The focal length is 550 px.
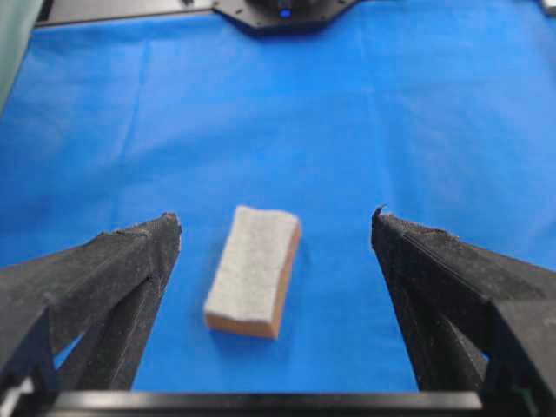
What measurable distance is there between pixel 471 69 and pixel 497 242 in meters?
0.237

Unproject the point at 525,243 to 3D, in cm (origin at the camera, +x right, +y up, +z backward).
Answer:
(21.8, -3.3, -46.8)

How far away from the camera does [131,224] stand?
52.7 centimetres

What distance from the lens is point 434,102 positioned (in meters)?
0.590

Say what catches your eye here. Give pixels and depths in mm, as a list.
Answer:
- sponge (254, 270): 449 mm

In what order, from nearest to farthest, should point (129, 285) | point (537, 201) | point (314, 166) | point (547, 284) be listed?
point (547, 284) < point (129, 285) < point (537, 201) < point (314, 166)

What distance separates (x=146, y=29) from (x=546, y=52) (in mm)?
494

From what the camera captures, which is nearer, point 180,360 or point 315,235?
point 180,360

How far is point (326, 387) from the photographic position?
412 millimetres

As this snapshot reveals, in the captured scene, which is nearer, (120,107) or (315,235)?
(315,235)

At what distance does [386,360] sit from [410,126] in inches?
10.14

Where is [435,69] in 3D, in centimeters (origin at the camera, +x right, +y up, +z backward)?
(18.9, 15.3, -62.4)

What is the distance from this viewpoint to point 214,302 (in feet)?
1.421

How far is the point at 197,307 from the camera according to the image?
0.465 meters

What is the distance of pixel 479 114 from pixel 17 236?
1.569 ft

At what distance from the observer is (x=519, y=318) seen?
0.088m

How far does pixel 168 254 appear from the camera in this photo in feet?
0.504

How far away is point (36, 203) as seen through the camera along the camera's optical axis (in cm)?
55.5
